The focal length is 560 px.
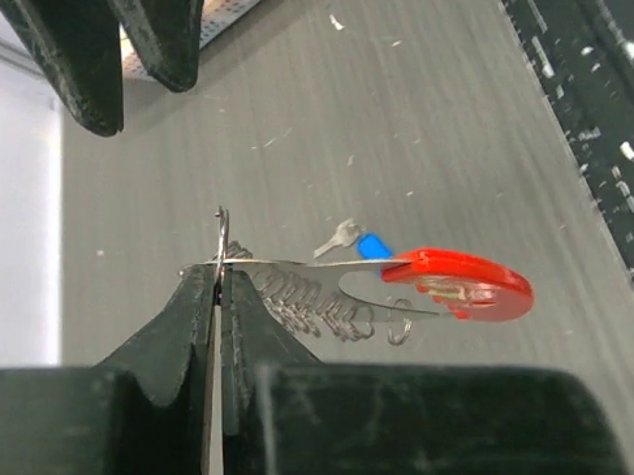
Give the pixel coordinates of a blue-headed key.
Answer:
(372, 246)

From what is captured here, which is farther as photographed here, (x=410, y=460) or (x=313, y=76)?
(x=313, y=76)

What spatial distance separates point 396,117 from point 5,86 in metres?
0.737

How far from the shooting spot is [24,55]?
0.933 m

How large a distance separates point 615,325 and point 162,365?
1.308 feet

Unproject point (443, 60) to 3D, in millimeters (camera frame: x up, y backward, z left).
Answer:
(162, -532, -113)

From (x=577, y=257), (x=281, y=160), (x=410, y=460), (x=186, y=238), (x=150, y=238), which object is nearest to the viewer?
(x=410, y=460)

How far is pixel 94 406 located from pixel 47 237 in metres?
0.941

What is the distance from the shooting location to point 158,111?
78.2 cm

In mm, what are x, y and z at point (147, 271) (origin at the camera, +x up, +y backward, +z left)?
(-44, -713, 221)

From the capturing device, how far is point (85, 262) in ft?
2.633

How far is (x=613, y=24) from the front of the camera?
45.4 cm

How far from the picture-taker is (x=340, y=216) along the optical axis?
0.559 m

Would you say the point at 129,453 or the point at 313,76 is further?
the point at 313,76

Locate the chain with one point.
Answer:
[311, 298]

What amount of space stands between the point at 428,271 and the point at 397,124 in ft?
1.377

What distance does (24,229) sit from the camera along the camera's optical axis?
850mm

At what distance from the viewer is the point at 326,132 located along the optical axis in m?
0.594

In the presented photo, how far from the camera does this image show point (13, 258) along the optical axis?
2.677 ft
